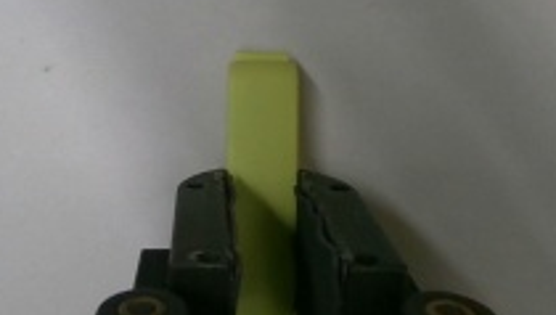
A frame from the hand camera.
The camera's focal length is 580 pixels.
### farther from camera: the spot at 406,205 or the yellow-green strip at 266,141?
spot at 406,205

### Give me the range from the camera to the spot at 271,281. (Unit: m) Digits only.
0.091

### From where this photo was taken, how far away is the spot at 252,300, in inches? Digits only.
3.6

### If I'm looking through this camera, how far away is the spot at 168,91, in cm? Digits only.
11.7

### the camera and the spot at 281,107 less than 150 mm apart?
Yes

